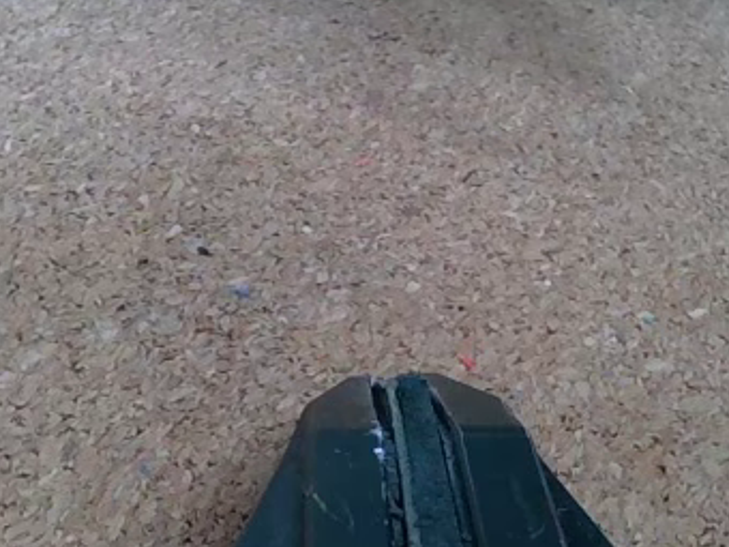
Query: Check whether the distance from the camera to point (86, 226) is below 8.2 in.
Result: Yep.
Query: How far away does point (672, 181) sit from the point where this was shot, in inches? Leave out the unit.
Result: 5.8
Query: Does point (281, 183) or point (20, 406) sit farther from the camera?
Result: point (281, 183)
